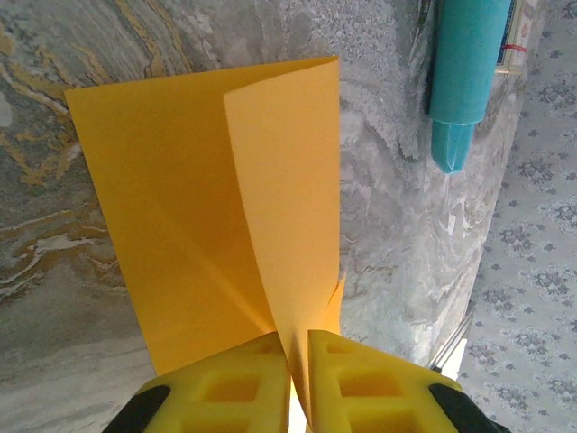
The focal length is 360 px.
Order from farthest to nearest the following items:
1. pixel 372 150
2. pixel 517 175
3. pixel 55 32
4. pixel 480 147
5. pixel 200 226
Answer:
pixel 517 175 > pixel 480 147 > pixel 372 150 > pixel 200 226 > pixel 55 32

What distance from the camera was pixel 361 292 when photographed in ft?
0.716

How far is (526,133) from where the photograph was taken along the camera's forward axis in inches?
21.84

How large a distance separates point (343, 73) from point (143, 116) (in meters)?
0.090

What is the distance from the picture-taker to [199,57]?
93mm

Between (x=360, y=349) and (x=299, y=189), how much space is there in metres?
0.072

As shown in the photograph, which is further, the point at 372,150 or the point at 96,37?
the point at 372,150

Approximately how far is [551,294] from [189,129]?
0.674 m

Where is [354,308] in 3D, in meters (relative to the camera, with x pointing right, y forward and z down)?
(0.038, 0.217, 0.056)

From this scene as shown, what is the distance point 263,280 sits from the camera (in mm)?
123

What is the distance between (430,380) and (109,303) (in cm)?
7.9

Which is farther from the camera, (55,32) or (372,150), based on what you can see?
(372,150)

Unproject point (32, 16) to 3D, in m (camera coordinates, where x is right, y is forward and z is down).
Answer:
(-0.048, 0.065, -0.037)

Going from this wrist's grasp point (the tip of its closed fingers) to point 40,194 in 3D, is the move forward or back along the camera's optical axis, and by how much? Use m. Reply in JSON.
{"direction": "back", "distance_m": 0.020}

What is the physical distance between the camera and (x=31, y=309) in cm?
7.8

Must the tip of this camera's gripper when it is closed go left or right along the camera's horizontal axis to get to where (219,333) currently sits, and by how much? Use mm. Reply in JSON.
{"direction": "left", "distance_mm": 26}

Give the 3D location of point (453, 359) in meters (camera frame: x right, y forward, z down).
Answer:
(0.275, 0.599, 0.243)

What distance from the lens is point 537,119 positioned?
21.30 inches

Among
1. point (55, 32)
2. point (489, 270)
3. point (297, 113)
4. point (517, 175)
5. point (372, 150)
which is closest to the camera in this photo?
point (55, 32)

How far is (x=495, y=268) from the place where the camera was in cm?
61.9

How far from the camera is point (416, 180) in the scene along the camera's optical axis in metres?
0.240

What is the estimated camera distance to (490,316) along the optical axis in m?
0.637

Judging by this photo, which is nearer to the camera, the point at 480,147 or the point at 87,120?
the point at 87,120

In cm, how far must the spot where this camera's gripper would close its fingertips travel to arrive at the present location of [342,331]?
12.6

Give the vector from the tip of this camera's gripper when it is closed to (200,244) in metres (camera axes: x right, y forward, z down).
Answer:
(-0.028, 0.010, -0.027)

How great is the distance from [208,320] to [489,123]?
1.178 ft
